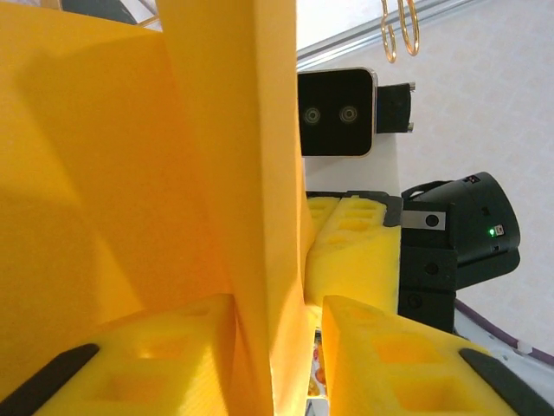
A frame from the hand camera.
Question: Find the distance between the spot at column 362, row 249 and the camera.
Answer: 10.2 centimeters

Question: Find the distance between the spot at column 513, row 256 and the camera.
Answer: 22.5 centimeters

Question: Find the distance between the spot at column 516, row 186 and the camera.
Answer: 62.6 centimeters

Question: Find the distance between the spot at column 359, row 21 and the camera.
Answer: 66.3 centimeters

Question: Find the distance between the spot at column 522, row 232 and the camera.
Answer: 61.6 centimeters

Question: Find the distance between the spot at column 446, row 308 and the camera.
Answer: 15.0 centimeters

